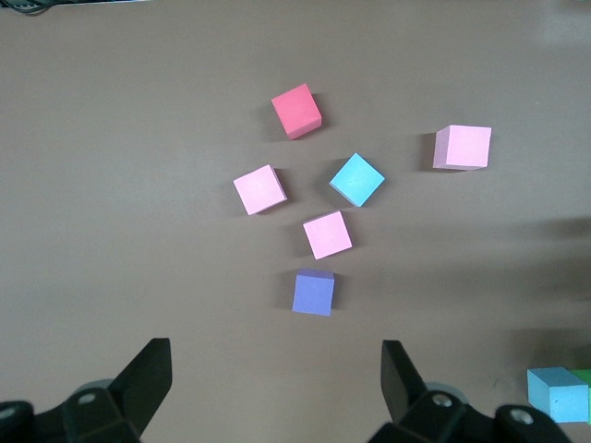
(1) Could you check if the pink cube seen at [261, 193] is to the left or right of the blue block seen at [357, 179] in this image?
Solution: left
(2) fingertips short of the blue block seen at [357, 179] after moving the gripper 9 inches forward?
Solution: yep
